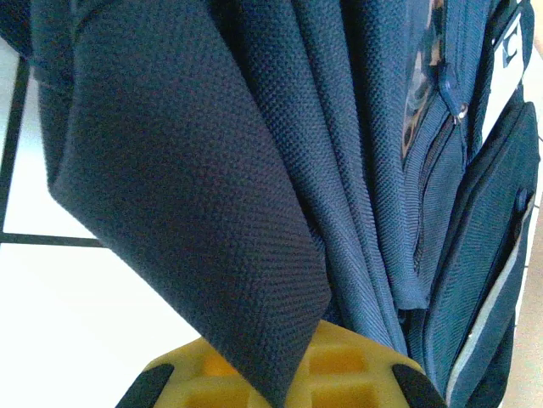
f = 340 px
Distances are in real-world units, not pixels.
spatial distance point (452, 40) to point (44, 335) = 231 mm
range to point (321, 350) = 72 mm
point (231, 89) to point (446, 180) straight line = 174 mm
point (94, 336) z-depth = 147 mm
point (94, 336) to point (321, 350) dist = 119 mm
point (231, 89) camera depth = 66 mm
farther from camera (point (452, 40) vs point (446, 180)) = point (446, 180)
